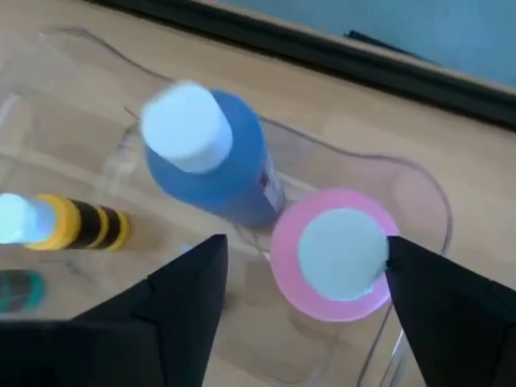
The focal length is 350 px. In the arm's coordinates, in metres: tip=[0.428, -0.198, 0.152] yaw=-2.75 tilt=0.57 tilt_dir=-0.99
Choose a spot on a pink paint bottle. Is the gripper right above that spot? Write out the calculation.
Pink paint bottle: pixel (341, 257)
Where the gripper would land: (310, 250)
Gap right in the picture ≈ 0.009 m
Gap up in the picture ≈ -0.003 m
Picture right, in the arm's axes = (cos(yaw), sin(yaw)) = (cos(-2.75), sin(-2.75)) = (-0.924, -0.382)
Picture up, in the arm's axes = (-sin(yaw), cos(yaw)) = (0.382, -0.924)
Move = gap right × picture right + gap up × picture up = 0.009 × (-0.924, -0.382) + (-0.003) × (0.382, -0.924) = (-0.009, -0.001) m
New position = tip + move = (0.428, -0.198) + (-0.009, -0.001) = (0.419, -0.199) m
Distance to move = √((-0.009)² + (-0.001)²) = 0.009 m
Lined up (within 0.02 m)? 0.009 < 0.02, so yes
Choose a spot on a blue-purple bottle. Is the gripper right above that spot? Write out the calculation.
Blue-purple bottle: pixel (217, 161)
Where the gripper would land: (310, 250)
Gap right in the picture ≈ -0.034 m
Gap up in the picture ≈ 0.033 m
Picture right, in the arm's axes = (cos(yaw), sin(yaw)) = (cos(-2.75), sin(-2.75)) = (-0.924, -0.382)
Picture up, in the arm's axes = (-sin(yaw), cos(yaw)) = (0.382, -0.924)
Move = gap right × picture right + gap up × picture up = -0.034 × (-0.924, -0.382) + 0.033 × (0.382, -0.924) = (0.044, -0.018) m
New position = tip + move = (0.428, -0.198) + (0.044, -0.018) = (0.472, -0.216) m
Distance to move = √(0.044² + (-0.018)²) = 0.048 m
Lined up (within 0.02 m)? 0.048 ≥ 0.02, so no
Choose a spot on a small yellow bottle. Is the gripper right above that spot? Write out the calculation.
Small yellow bottle: pixel (72, 223)
Where the gripper would land: (310, 250)
Gap right in the picture ≈ -0.148 m
Gap up in the picture ≈ 0.019 m
Picture right, in the arm's axes = (cos(yaw), sin(yaw)) = (cos(-2.75), sin(-2.75)) = (-0.924, -0.382)
Picture up, in the arm's axes = (-sin(yaw), cos(yaw)) = (0.382, -0.924)
Move = gap right × picture right + gap up × picture up = -0.148 × (-0.924, -0.382) + 0.019 × (0.382, -0.924) = (0.144, 0.039) m
New position = tip + move = (0.428, -0.198) + (0.144, 0.039) = (0.572, -0.159) m
Distance to move = √(0.144² + 0.039²) = 0.149 m
Lined up (within 0.02 m)? 0.149 ≥ 0.02, so no
